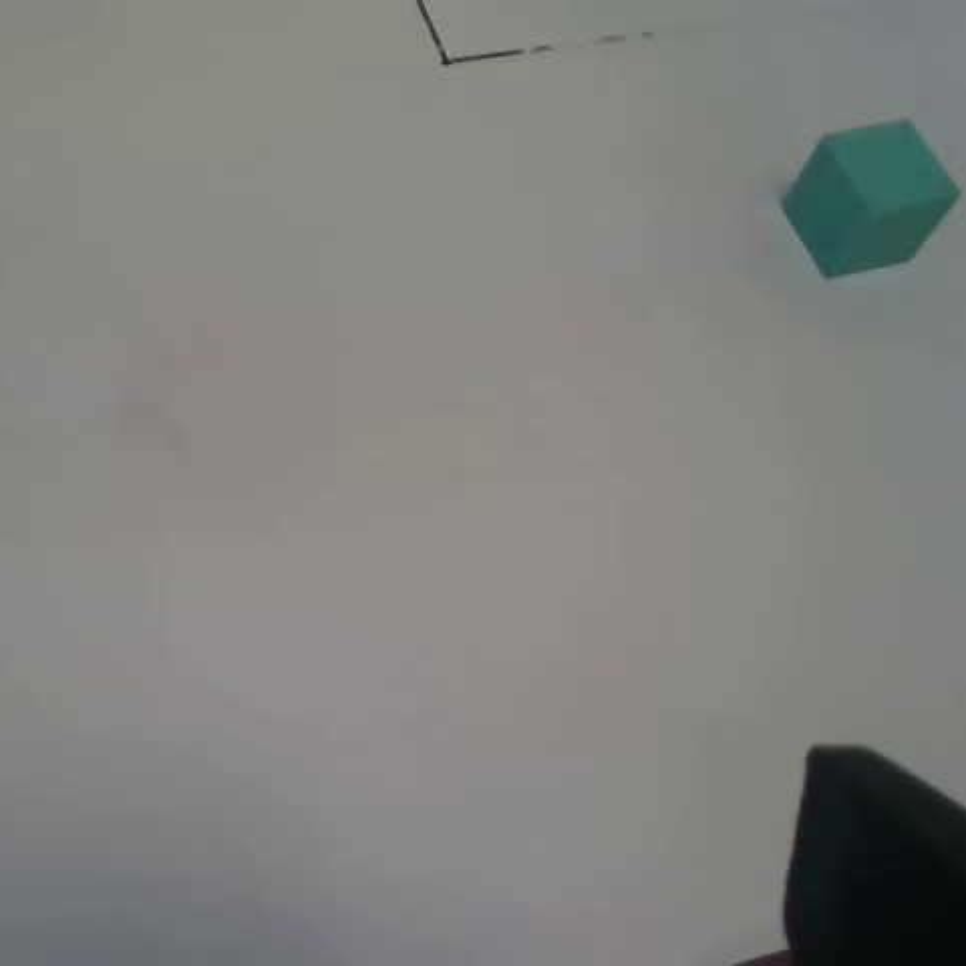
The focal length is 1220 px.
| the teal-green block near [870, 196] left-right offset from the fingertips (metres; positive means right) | 0.188 |
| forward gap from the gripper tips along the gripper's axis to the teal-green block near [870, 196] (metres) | 0.348 |
